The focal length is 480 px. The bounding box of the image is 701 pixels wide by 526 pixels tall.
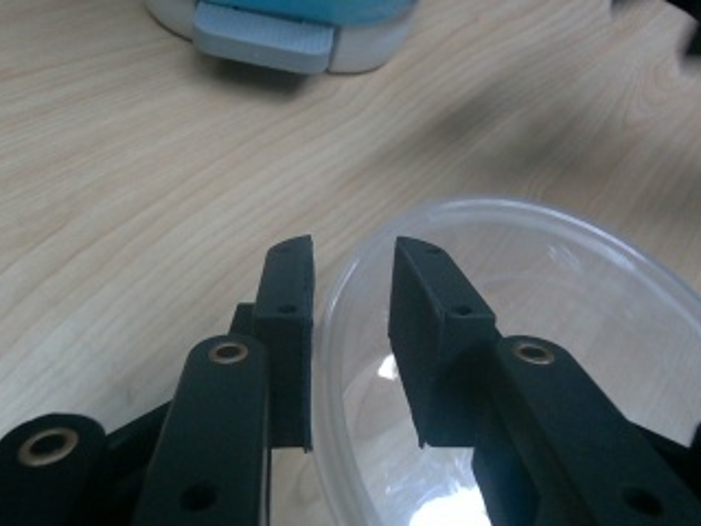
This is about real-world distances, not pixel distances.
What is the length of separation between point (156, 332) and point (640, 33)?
0.446 m

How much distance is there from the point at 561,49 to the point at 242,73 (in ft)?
0.800

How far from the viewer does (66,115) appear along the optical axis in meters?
0.202

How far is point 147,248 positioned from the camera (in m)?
0.177

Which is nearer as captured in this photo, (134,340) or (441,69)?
(134,340)

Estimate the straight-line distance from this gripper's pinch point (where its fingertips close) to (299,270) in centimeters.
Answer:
2.4

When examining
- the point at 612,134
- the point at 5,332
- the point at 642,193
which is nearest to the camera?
the point at 5,332

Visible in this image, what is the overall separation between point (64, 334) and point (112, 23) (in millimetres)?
185

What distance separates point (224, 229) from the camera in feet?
0.627

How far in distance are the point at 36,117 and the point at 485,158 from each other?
0.221 m

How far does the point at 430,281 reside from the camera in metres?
0.090

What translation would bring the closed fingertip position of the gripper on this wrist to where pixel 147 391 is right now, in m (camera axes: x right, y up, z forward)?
(-0.066, -0.035, 0.035)

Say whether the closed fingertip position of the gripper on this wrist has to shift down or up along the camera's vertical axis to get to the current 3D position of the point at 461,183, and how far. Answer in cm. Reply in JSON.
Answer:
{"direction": "up", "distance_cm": 4.7}

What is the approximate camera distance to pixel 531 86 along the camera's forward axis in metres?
0.318

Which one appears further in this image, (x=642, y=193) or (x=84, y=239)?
(x=642, y=193)

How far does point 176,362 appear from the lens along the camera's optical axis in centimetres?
15.6

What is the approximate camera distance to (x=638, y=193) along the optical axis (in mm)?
281

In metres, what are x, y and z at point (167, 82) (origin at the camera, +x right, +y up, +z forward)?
(-0.092, 0.091, 0.231)

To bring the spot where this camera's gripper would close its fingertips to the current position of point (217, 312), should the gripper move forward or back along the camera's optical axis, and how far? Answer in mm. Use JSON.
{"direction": "forward", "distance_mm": 57}

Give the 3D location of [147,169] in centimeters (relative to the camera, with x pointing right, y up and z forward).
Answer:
(-8.8, 4.0, 19.7)

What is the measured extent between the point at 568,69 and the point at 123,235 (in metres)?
0.317

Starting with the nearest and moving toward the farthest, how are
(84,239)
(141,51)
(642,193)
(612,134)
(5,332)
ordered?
(5,332), (84,239), (141,51), (642,193), (612,134)

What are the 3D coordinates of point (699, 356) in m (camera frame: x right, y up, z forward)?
(0.099, -0.027, 0.145)

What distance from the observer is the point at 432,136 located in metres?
0.262

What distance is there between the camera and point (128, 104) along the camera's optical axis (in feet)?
0.706

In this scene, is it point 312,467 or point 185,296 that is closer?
point 312,467

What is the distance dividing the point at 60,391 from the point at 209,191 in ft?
0.319
